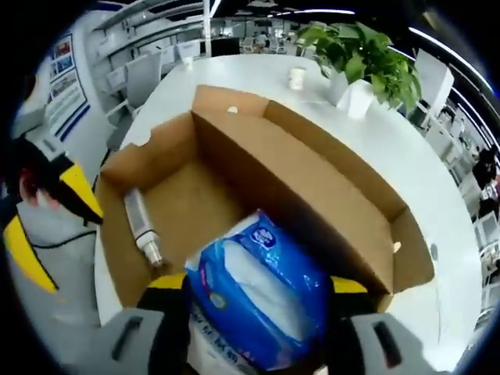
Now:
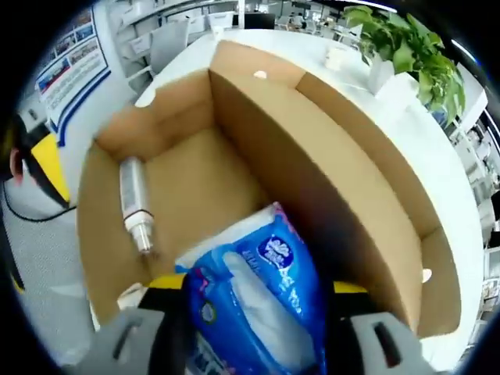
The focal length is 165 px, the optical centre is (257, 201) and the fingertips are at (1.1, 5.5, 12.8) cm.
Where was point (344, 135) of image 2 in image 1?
[309, 151]
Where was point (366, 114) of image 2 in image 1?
[325, 131]
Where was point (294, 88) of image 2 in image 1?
[262, 116]
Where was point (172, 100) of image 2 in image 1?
[164, 138]
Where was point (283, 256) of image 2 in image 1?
[268, 239]
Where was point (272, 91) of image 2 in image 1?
[244, 124]
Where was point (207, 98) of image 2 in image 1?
[192, 135]
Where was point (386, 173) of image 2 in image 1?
[350, 176]
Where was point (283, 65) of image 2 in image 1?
[250, 98]
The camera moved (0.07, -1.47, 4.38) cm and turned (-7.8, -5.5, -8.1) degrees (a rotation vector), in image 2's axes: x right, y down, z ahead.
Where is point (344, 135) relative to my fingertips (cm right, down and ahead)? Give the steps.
Same point in image 1: (309, 151)
Lens distortion: too large to triangulate
Depth ~ 16.4 cm
Right of the camera ~ 10.2 cm
Down from the camera ~ -7.8 cm
Offset = (right, down, depth) - fingertips = (10.2, -7.8, 16.4) - (1.1, 5.5, 12.8) = (9.1, -13.3, 3.6) cm
Between the fingers? no
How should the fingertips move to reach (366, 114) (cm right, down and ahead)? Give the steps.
Same point in image 1: (325, 131)
Lens distortion: too large to triangulate
Depth ~ 15.4 cm
Right of the camera ~ 13.8 cm
Down from the camera ~ -11.0 cm
Offset = (right, down, depth) - fingertips = (13.8, -11.0, 15.4) - (1.1, 5.5, 12.8) = (12.7, -16.5, 2.6) cm
Between the fingers? no
